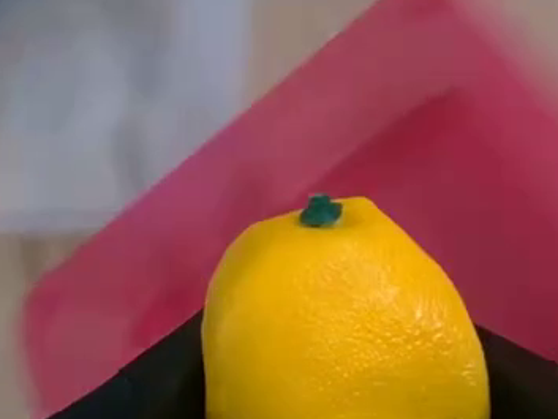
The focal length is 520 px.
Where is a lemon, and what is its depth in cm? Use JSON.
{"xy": [348, 411], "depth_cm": 6.8}
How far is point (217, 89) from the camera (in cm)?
31.8
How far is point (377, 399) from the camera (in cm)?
6.8
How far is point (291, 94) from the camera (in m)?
0.212
